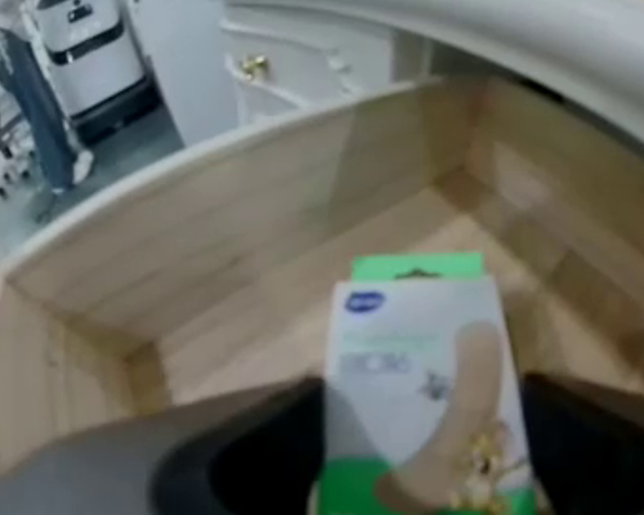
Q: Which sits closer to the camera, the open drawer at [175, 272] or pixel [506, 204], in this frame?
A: The open drawer at [175, 272]
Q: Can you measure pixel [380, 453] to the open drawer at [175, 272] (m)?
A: 0.109 m
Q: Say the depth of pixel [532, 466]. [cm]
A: 6.1 cm
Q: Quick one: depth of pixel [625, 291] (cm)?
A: 10.8 cm
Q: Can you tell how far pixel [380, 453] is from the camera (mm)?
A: 80 mm
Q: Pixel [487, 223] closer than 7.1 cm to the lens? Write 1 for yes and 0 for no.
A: 0
